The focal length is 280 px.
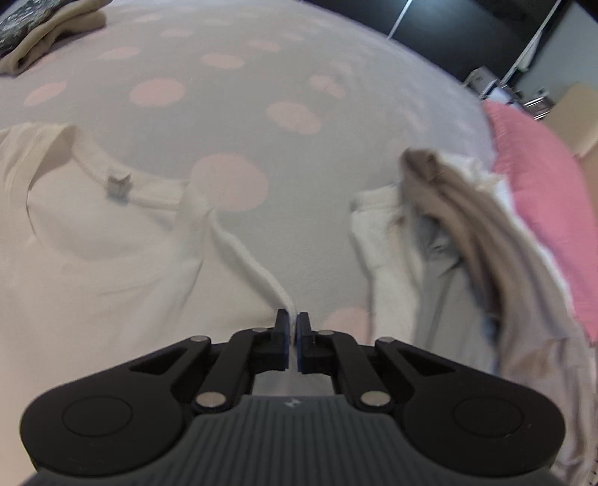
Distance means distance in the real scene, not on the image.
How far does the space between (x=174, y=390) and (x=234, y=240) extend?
132 millimetres

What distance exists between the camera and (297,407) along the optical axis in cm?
5.4

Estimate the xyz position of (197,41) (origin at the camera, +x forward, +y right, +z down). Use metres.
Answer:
(0.388, -0.177, -0.392)

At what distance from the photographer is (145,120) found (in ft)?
0.813

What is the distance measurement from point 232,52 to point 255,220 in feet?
1.217

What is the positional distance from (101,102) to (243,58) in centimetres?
25.1

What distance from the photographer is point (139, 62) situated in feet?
1.007

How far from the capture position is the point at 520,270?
6.95 inches

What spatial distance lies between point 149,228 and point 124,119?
16.8cm

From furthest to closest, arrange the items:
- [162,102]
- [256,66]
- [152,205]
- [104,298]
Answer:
[256,66] → [162,102] → [152,205] → [104,298]

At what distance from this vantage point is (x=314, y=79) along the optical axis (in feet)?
1.335

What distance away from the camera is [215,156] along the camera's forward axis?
25.0 cm

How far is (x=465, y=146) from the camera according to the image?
1.598 ft

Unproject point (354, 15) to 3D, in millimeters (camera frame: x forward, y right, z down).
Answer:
(1434, 450, -1697)

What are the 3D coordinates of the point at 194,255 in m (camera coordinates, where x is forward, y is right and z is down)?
(0.173, -0.063, 0.002)

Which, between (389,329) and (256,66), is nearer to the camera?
(389,329)

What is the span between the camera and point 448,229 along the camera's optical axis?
20.0 centimetres

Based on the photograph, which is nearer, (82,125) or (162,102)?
(82,125)

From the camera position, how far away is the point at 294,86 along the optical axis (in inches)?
14.69

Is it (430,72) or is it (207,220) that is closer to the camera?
(207,220)

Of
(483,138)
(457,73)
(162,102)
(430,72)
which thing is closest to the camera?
(162,102)

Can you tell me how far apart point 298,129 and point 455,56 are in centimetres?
199.7

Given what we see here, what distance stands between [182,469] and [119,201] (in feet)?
0.649
